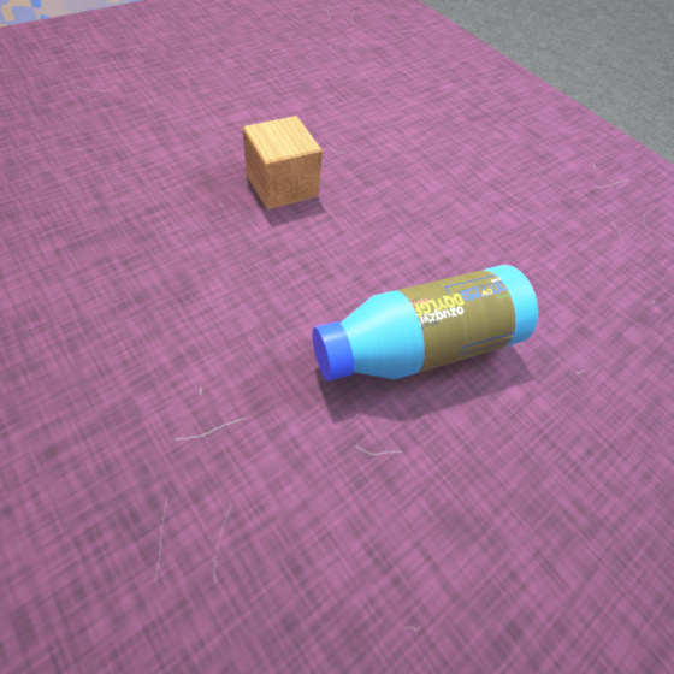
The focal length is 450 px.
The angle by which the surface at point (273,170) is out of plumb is 0°.
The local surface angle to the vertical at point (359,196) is 90°.
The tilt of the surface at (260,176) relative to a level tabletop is 90°.
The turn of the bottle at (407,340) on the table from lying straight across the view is 20°.
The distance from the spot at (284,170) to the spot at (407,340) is 155 mm.
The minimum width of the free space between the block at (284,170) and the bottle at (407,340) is 116 mm.
